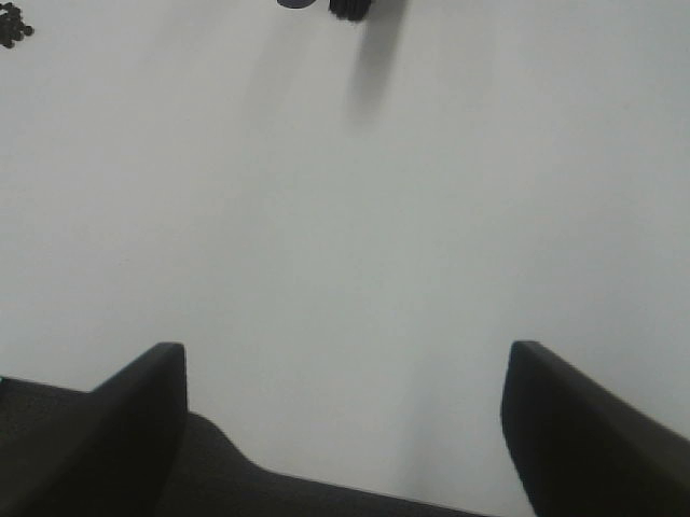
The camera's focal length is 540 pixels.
**Quick one: the spot at pixel x=635, y=168 or the spot at pixel x=423, y=448, which is farther out from the camera?
Options: the spot at pixel x=635, y=168 | the spot at pixel x=423, y=448**
the spot at pixel x=635, y=168

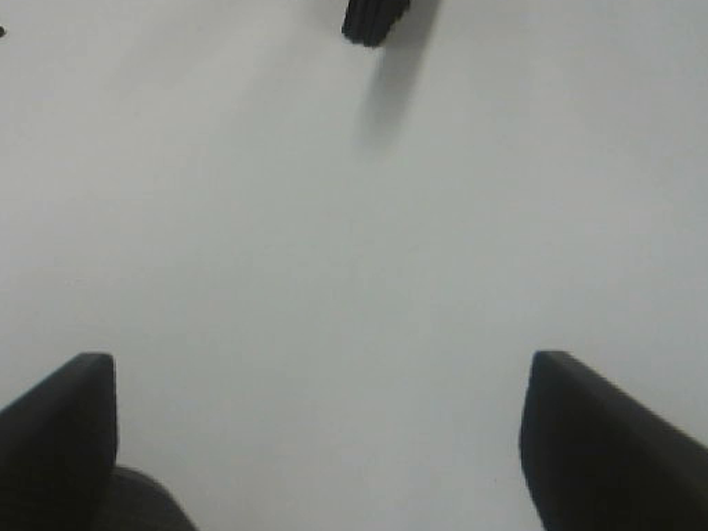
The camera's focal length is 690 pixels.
**Quick one: the spot at pixel x=165, y=264 or the spot at pixel x=403, y=499, which is farther out from the camera?
Options: the spot at pixel x=403, y=499 | the spot at pixel x=165, y=264**
the spot at pixel x=165, y=264

